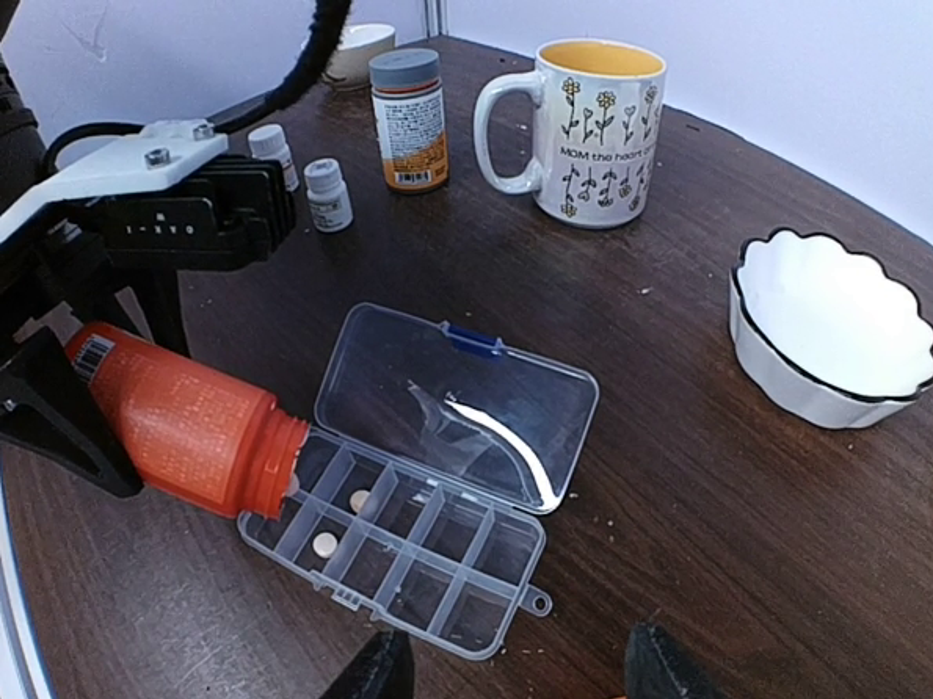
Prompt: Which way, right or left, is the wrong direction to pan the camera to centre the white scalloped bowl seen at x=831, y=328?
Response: left

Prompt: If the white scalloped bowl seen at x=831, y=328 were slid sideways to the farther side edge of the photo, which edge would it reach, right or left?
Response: left

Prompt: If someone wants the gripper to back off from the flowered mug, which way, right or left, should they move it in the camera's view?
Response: left

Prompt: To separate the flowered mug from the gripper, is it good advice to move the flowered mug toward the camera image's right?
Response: yes

